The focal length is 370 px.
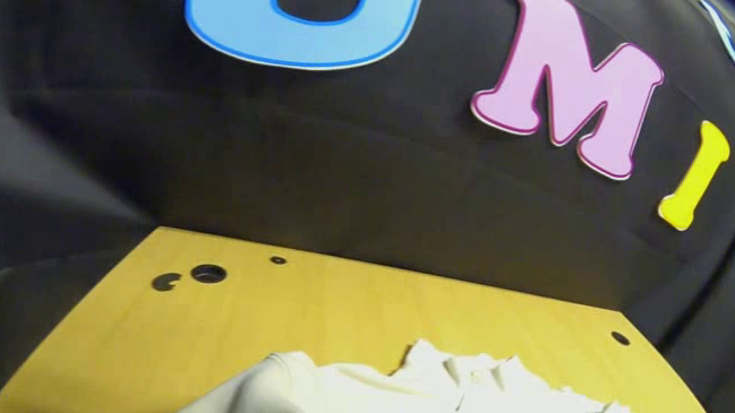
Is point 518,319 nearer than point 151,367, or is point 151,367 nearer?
point 151,367

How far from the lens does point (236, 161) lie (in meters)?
0.516

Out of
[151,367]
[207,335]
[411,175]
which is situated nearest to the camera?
[151,367]

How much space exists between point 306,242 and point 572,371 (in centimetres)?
52.1

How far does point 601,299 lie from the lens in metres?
0.712

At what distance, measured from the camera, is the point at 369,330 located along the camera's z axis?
0.449 metres

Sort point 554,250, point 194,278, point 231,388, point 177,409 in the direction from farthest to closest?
1. point 554,250
2. point 194,278
3. point 177,409
4. point 231,388

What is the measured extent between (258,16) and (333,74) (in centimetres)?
13.2

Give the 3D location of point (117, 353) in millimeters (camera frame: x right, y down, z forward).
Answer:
(-262, 164, 284)

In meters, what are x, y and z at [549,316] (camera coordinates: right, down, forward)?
(0.377, 0.225, 0.637)

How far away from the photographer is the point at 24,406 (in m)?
0.163

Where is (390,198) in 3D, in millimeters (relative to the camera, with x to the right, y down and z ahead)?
(36, -15, 568)

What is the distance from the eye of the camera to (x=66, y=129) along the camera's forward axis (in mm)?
417

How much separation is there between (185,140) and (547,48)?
56.3 centimetres

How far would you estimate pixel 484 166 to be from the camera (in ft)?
1.769

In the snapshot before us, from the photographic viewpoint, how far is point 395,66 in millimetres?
451

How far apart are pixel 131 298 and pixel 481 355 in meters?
0.487

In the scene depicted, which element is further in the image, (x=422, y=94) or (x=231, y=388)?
(x=422, y=94)

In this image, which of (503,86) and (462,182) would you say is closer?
(503,86)

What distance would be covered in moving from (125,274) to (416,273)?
0.499 m

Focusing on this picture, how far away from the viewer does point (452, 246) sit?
622 millimetres

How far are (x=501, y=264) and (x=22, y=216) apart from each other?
0.863m

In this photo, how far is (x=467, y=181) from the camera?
554 mm
